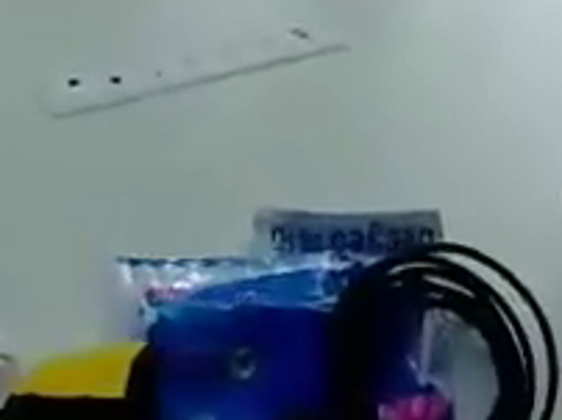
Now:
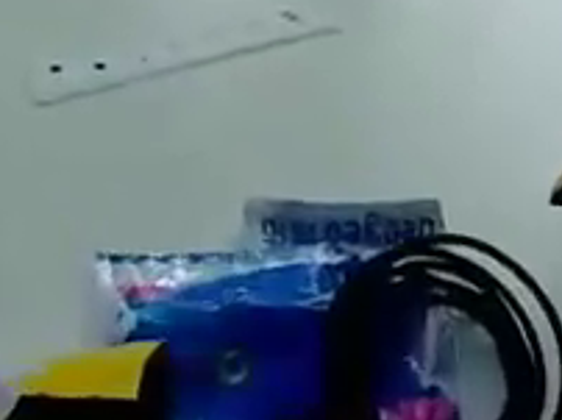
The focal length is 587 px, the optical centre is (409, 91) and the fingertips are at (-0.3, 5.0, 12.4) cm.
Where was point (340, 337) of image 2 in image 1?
[342, 337]
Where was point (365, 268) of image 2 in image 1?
[367, 274]
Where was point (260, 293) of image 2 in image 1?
[269, 295]
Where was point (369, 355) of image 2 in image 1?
[370, 354]
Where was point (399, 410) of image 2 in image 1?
[396, 405]
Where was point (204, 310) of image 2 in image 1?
[218, 309]
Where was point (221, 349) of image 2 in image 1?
[232, 346]
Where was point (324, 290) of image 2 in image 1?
[328, 293]
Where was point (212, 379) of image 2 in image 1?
[224, 374]
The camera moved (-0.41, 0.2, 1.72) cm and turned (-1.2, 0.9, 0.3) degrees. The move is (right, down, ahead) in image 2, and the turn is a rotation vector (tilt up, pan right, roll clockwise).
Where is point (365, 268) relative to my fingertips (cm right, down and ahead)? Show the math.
In image 1: (367, 274)
Lens distortion: small
Without the rotation = (367, 274) rotated by (1.2, -0.9, -0.3) degrees = (359, 261)
Disparity in y = 261 - 268 = -7 px, too small to triangulate
Estimated depth: about 21.1 cm
Right of the camera: about -1.6 cm
Down from the camera: about 6.6 cm
From the fingertips = (right, down, depth) - fingertips = (-1.6, 6.6, 21.1) - (-0.3, 5.0, 12.4) = (-1.3, 1.6, 8.7) cm
Between the fingers? no
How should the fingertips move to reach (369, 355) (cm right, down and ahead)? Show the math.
In image 1: (370, 354)
Lens distortion: noticeable, but triangulation still works here
Without the rotation = (370, 354) rotated by (1.2, -0.9, -0.3) degrees = (362, 340)
Disparity in y = 340 - 355 = -15 px
Pixels from centre = 340 - 91 = 249 px
Depth = (focal length * move down - pixels from centre * move ahead) / disparity = (587 * 0.2 - 249 * 1.72) / (-15) = (117.4 - 428.28) / (-15) = -310.88 / (-15) = 20.7 cm
Right of the camera: about -1.5 cm
Down from the camera: about 10.0 cm
From the fingertips = (right, down, depth) - fingertips = (-1.5, 10.0, 20.7) - (-0.3, 5.0, 12.4) = (-1.2, 5.0, 8.3) cm
Between the fingers? no
